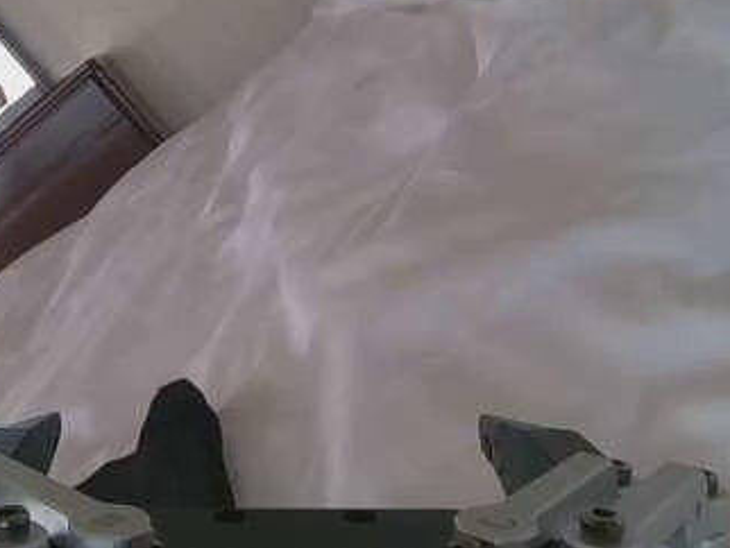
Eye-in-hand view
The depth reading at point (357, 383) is fourteen inches.
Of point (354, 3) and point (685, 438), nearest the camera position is point (685, 438).
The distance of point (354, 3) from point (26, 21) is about ninety-three inches.
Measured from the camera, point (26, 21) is one hundred twenty-seven inches away.
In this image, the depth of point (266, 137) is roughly thirty-three inches.
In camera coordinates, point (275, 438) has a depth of fifteen inches.
